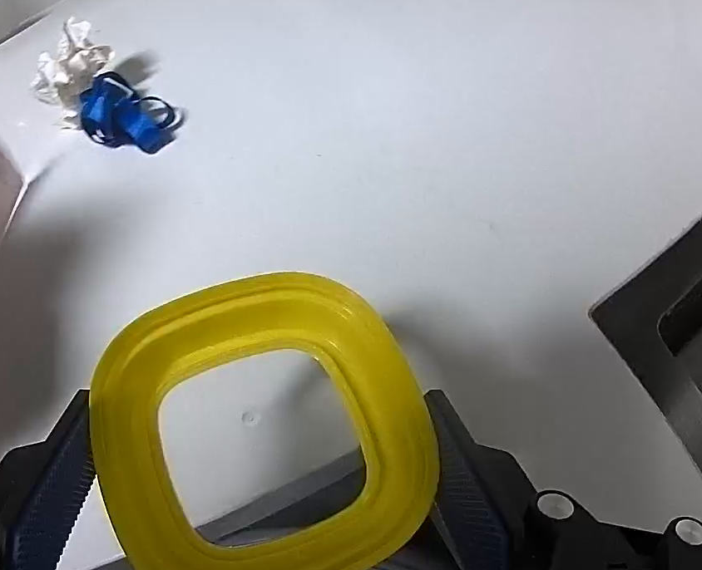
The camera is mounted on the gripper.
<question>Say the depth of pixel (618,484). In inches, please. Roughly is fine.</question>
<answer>6 inches from the camera.</answer>
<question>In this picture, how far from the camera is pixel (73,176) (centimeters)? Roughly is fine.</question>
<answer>Depth: 27 centimeters.</answer>
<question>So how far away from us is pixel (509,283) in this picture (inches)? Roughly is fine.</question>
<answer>Its depth is about 8 inches.</answer>
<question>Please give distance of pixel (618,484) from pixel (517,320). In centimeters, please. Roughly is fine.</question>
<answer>approx 8 centimeters</answer>
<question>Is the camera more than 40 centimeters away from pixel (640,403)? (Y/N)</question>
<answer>N</answer>
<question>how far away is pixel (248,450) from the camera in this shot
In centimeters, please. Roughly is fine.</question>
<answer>About 18 centimeters from the camera.</answer>
